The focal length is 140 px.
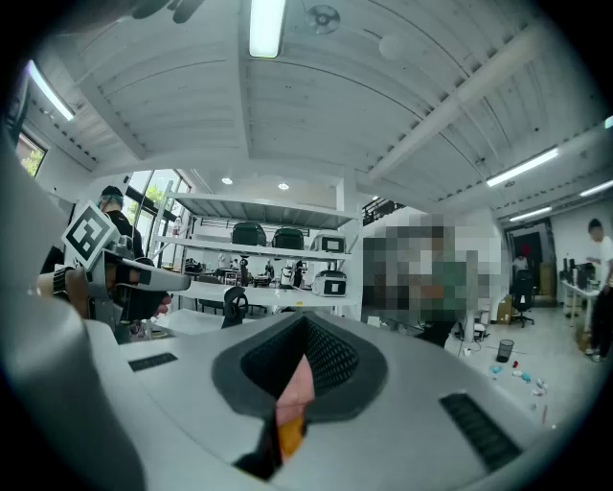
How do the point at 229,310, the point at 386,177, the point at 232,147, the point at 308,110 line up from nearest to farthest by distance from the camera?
the point at 229,310, the point at 308,110, the point at 232,147, the point at 386,177

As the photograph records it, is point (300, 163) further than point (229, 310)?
Yes

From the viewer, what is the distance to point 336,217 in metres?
1.516

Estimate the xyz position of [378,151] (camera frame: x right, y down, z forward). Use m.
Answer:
(1.014, -1.271, 1.707)

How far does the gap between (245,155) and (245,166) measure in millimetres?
162

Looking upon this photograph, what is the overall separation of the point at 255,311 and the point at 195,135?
338.5 centimetres

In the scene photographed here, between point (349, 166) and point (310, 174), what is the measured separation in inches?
25.44

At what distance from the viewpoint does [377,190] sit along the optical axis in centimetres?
223.4

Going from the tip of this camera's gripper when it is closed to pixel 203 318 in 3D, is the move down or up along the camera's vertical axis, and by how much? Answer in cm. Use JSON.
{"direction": "down", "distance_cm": 78.7}

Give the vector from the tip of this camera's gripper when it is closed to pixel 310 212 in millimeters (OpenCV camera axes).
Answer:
(51, -353, 1299)

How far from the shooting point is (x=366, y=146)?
1.648 metres

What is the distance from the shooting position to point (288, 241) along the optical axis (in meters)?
1.425

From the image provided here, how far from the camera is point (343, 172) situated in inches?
81.07

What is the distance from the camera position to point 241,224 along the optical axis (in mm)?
1358

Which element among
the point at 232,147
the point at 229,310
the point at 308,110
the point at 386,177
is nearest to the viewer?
the point at 229,310

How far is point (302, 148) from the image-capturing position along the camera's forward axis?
5.937 feet

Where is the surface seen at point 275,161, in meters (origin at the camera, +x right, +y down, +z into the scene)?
(-0.446, -1.172, 1.905)

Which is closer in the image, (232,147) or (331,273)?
(331,273)

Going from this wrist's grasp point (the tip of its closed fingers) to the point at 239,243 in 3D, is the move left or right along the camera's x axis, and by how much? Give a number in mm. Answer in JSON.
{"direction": "left", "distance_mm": 625}

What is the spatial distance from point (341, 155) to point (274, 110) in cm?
109.2

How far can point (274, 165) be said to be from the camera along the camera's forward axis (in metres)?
1.894

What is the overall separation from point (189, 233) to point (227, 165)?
112.1 cm

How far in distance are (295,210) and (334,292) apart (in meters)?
0.911

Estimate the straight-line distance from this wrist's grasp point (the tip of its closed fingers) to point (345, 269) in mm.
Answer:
1720

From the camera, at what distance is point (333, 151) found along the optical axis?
183.8 cm

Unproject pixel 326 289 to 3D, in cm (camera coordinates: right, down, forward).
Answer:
(19.4, 45.4, 137.4)
